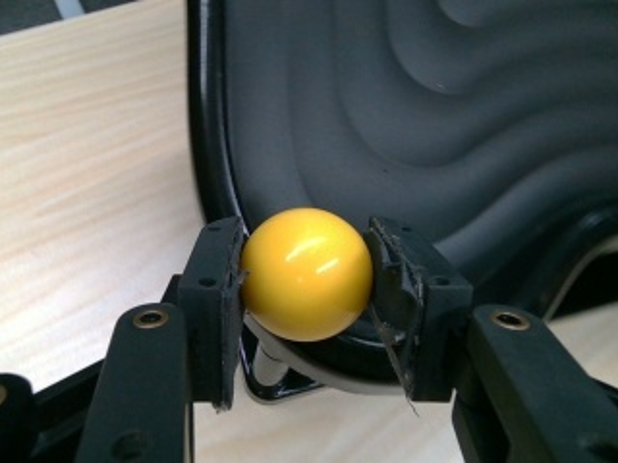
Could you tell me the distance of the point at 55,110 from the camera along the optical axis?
0.916 feet

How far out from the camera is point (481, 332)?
68 millimetres

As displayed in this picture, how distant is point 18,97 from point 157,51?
10.8 centimetres

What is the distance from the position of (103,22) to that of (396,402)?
0.357m

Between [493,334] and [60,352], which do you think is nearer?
[493,334]

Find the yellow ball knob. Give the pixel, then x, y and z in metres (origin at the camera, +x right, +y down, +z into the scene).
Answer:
(308, 272), at (0.000, 0.009, 0.091)

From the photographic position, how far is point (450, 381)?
8.0 centimetres

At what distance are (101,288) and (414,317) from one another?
199 mm

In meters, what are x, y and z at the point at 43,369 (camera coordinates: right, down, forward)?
(-0.135, 0.070, 0.200)

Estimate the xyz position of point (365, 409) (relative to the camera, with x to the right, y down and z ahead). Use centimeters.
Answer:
(2.8, 9.1, 21.7)

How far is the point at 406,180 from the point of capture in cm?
17.1

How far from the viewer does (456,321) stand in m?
0.078

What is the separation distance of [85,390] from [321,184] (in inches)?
4.45

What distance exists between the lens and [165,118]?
0.952 ft

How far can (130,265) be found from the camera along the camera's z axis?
0.234m

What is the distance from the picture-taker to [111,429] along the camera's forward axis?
1.86 inches

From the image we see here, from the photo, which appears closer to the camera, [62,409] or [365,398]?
[62,409]

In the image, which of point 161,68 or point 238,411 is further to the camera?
point 161,68
